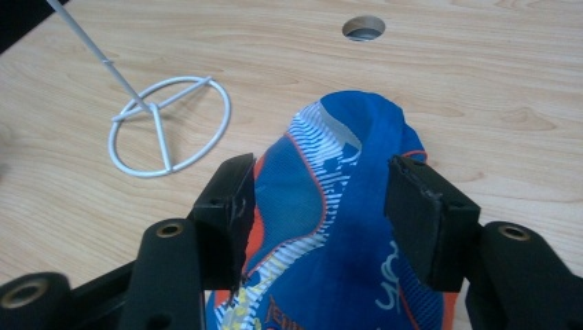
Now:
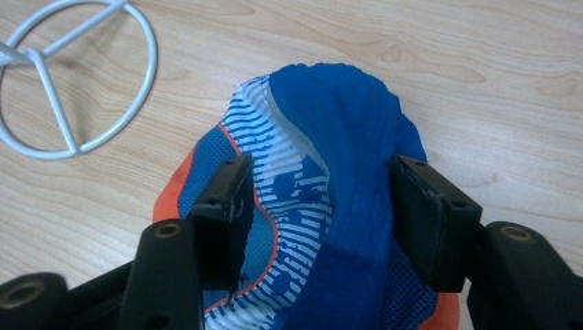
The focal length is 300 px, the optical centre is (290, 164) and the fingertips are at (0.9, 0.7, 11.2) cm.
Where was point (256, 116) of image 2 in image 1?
[310, 127]
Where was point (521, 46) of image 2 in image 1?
[485, 94]
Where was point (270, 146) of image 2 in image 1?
[320, 145]
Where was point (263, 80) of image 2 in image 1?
[316, 104]
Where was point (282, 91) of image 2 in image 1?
[330, 103]
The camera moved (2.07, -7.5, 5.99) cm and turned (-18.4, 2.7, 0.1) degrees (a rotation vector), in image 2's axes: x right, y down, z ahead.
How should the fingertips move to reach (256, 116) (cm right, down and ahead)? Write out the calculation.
Same point in image 1: (310, 127)
Lens distortion: small
Without the rotation = (310, 127) rotated by (18.4, -2.7, -0.1) degrees = (297, 22)
Shift in y = 22 - 116 = -94 px
Pixels from centre = 22 - 164 = -142 px
Depth = (focal length * move down - pixels from centre * move ahead) / shift = (300 * (-7.5) - (-142) * 5.99) / (-94) = (-2250 - (-850.58)) / (-94) = -1399.42 / (-94) = 14.9 cm
Right of the camera = (x - centre x) * depth / focal length = (256 - 290) * 14.9 / 300 = -1.7 cm
Down from the camera = (y - centre y) * depth / focal length = (116 - 164) * 14.9 / 300 = -2.4 cm
Offset = (right, down, depth) - fingertips = (-1.7, -2.4, 14.9) - (0.9, 0.7, 11.2) = (-2.6, -3.1, 3.7) cm
Between the fingers? no
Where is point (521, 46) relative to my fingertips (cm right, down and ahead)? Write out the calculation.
Same point in image 1: (485, 94)
Lens distortion: small
Without the rotation = (485, 94) rotated by (18.4, -2.7, -0.1) degrees = (490, -16)
Shift in y = -16 - 46 = -62 px
Pixels from centre = -16 - 164 = -180 px
Depth = (focal length * move down - pixels from centre * move ahead) / shift = (300 * (-7.5) - (-180) * 5.99) / (-62) = (-2250 - (-1078.2)) / (-62) = -1171.8 / (-62) = 18.9 cm
Right of the camera ≈ 14.7 cm
Down from the camera ≈ -7.6 cm
Offset = (right, down, depth) - fingertips = (14.7, -7.6, 18.9) - (0.9, 0.7, 11.2) = (13.8, -8.3, 7.7) cm
Between the fingers? no
